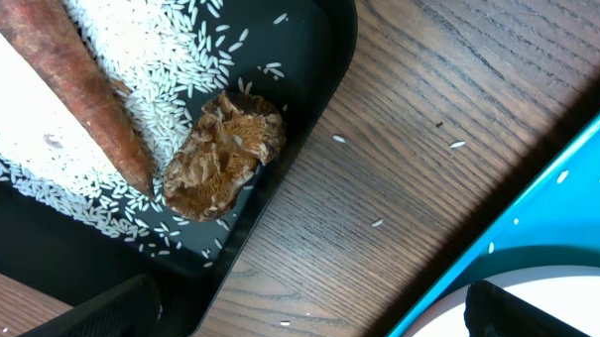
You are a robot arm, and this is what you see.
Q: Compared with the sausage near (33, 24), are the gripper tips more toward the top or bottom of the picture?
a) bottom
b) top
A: a) bottom
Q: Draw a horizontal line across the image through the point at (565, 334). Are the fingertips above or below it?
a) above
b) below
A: a) above
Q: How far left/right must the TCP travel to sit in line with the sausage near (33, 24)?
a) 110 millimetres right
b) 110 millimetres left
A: b) 110 millimetres left
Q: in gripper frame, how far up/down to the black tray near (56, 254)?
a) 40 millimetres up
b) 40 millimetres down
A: b) 40 millimetres down
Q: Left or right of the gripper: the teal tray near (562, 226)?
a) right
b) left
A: a) right
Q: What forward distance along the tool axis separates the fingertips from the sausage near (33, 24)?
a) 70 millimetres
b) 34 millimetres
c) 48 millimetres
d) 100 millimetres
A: a) 70 millimetres
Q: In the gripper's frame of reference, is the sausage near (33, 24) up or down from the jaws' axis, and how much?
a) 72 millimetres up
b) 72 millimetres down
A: a) 72 millimetres up
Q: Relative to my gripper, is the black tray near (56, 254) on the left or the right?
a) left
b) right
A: a) left
